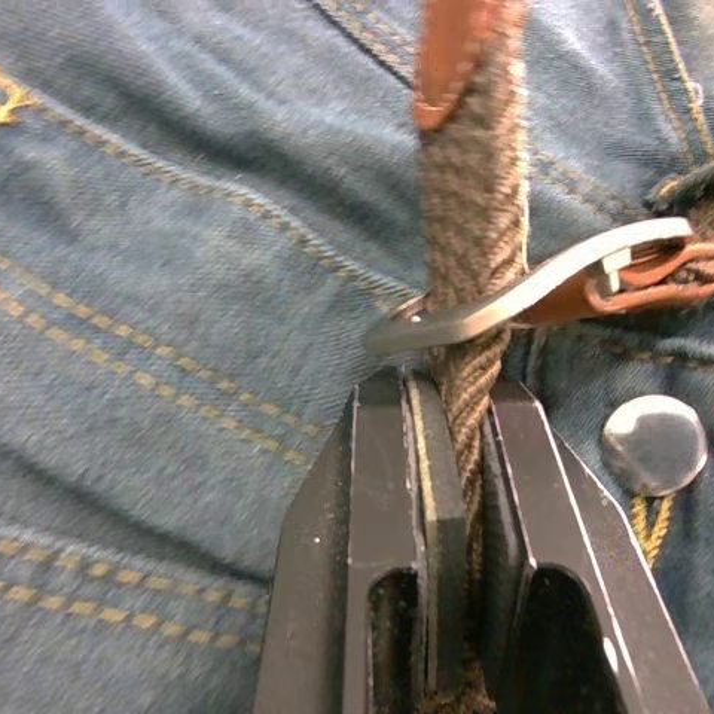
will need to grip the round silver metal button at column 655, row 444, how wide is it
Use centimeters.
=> Somewhere near 1.6 centimeters.
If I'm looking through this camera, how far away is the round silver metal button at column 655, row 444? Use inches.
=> 3.6 inches.
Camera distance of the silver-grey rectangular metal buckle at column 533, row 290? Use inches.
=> I'd estimate 2.8 inches.
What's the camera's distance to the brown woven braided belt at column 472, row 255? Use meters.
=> Maybe 0.071 meters.
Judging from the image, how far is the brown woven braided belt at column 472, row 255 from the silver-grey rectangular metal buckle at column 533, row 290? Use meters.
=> The distance is about 0.008 meters.
